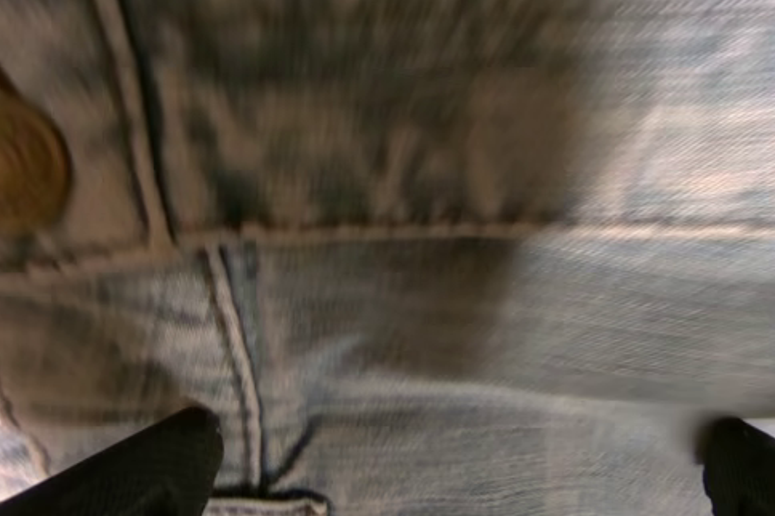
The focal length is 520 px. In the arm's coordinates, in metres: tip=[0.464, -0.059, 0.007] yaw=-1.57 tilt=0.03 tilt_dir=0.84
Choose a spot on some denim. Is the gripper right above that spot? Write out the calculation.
Denim: at (505, 213)
Going straight down, the gripper lands at: (459, 397)
Error right in the image ≈ 0.007 m
Error up in the image ≈ 0.040 m
Image right, in the arm's axes = (cos(yaw), sin(yaw)) = (cos(-1.57), sin(-1.57)) = (0.001, -1.000)
Image up, in the arm's axes = (-sin(yaw), cos(yaw)) = (1.000, 0.001)
Move = error right * image right + error up * image up = 0.007 * (0.001, -1.000) + 0.040 * (1.000, 0.001) = (0.040, -0.007) m
New position = tip + move = (0.464, -0.059) + (0.040, -0.007) = (0.504, -0.066) m
Distance to move = sqrt(0.040^2 + (-0.007)^2) = 0.041 m
Lined up (within 0.02 m)? 0.041 >= 0.02, so no
